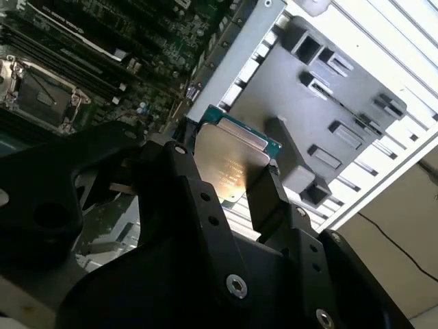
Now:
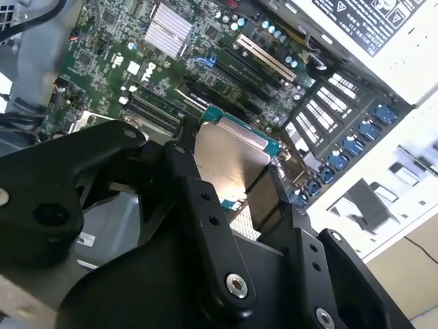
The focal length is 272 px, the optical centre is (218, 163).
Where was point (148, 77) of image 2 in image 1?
[25, 5]
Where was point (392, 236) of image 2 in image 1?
[344, 212]
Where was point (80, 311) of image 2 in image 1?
on the gripper
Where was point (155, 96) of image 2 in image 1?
[37, 30]
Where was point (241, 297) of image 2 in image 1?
on the gripper
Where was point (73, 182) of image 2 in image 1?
on the gripper
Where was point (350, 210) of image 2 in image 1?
hidden
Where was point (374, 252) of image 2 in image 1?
hidden
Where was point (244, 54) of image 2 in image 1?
out of view
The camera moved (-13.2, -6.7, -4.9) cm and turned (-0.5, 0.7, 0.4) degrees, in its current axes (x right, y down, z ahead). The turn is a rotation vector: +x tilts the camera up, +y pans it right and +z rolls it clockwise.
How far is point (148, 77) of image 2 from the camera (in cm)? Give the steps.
Match in image 1: (25, 5)
Lens distortion: small
With the camera's turn undone = (25, 5) rotated by (0.5, -0.7, -0.4) degrees = (18, 2)
Parallax in x = 18 - 148 = -130 px
Pixels from centre = 18 - 218 = -200 px
Depth = (focal length × move right - pixels from centre × move ahead) / parallax = (272 × (-13.2) - (-200) × (-4.9)) / (-130) = (-3590.4 - 980) / (-130) = -4570.4 / (-130) = 35.2 cm
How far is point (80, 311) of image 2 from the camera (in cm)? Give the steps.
Match in image 1: it moves with the camera, so can't triangulate
Depth by eye ≈ 5.1 cm
